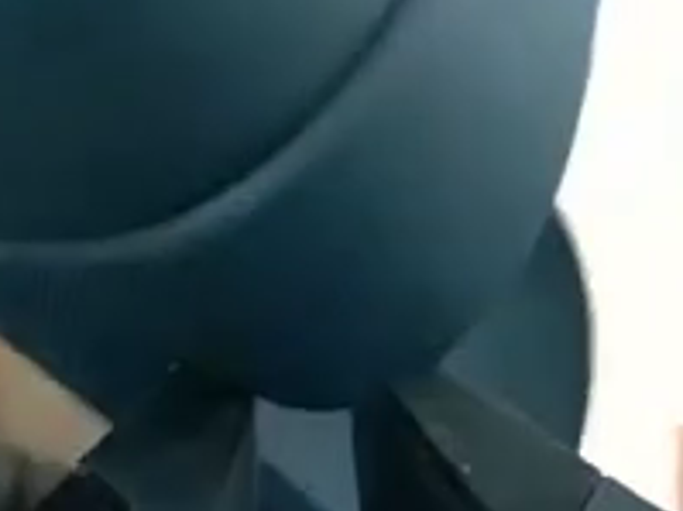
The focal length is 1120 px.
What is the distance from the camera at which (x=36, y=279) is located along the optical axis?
0.260ft

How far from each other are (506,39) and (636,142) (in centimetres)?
18.8

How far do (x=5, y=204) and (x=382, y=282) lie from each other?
30mm

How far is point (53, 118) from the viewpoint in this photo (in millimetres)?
67

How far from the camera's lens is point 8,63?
0.064 m

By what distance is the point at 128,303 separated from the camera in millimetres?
83

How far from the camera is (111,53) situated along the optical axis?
0.065 m

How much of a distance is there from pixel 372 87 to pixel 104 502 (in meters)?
0.032

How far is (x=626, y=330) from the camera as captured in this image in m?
0.251

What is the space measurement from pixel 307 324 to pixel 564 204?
16.9 centimetres

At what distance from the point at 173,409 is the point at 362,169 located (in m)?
0.024

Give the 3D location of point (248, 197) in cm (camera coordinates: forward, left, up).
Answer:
(7.6, 0.7, 0.4)

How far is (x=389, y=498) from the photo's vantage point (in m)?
0.091

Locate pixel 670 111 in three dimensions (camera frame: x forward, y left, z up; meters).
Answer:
(0.276, -0.078, 0.035)

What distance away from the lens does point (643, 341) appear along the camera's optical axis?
0.254 meters

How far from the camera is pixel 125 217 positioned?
0.076m

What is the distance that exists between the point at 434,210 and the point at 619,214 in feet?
0.589

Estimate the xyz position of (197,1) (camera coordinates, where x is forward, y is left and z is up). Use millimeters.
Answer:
(65, 9, 15)
